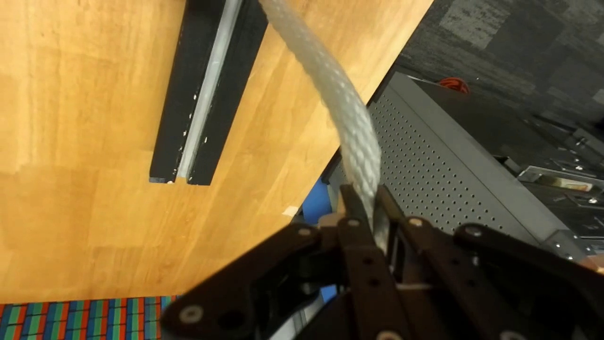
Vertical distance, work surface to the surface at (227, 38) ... 5.4 centimeters
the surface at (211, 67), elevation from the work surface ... 5.4 centimeters
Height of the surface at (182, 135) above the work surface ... 5.7 centimeters
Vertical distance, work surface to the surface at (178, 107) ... 5.5 centimeters
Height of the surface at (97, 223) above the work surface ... 0.0 centimeters
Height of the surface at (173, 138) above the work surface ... 5.6 centimeters
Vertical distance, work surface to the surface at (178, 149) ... 5.6 centimeters
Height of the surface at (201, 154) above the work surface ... 5.6 centimeters
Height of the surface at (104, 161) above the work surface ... 0.0 centimeters
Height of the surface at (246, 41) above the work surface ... 5.7 centimeters
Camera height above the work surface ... 35.9 centimeters
